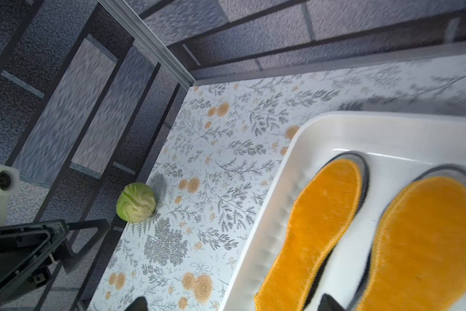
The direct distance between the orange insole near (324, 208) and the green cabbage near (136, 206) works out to 0.425 m.
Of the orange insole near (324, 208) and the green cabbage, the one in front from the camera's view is the orange insole.
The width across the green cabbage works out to 0.087 m.
